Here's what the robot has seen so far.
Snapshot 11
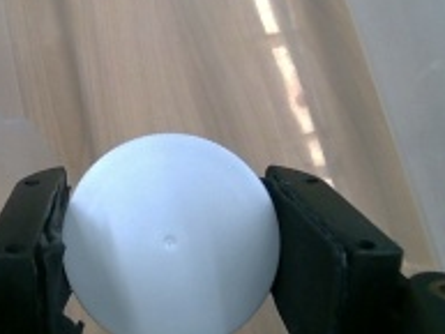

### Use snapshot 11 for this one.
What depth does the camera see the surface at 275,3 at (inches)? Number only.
10.3

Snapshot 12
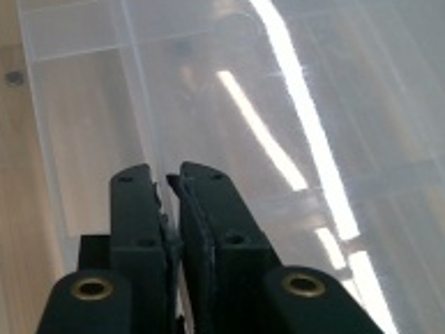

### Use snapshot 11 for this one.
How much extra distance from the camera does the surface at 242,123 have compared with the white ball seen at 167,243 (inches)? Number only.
6.6

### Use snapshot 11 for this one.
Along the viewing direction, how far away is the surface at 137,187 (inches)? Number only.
3.1

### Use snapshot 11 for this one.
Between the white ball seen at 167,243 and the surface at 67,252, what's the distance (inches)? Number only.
0.7

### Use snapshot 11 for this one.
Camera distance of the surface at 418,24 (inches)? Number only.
10.7

